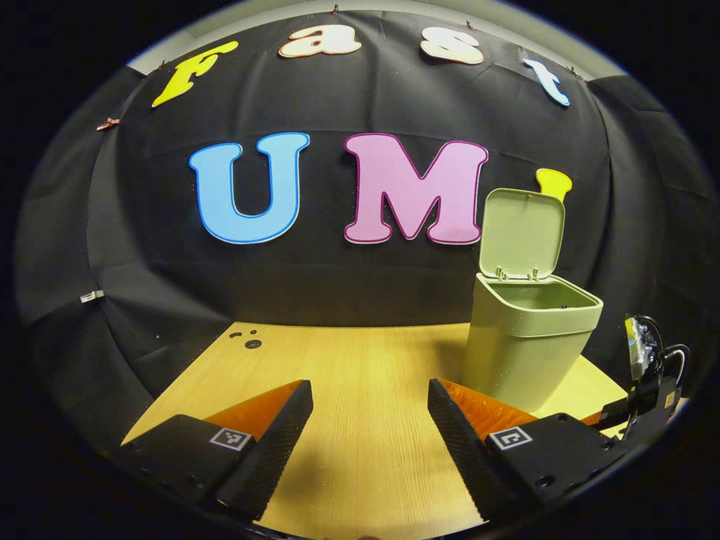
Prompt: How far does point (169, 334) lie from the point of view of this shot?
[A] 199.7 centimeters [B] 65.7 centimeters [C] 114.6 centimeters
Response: [B]

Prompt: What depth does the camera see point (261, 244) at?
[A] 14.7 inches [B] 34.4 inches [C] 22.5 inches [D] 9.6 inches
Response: [C]

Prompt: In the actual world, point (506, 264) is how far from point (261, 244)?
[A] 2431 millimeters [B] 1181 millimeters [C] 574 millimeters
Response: [C]

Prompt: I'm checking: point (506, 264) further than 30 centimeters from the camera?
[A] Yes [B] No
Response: [A]

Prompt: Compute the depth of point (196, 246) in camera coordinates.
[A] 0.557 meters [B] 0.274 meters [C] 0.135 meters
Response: [A]

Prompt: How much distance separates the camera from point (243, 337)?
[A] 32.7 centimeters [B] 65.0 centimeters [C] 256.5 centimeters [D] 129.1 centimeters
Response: [B]

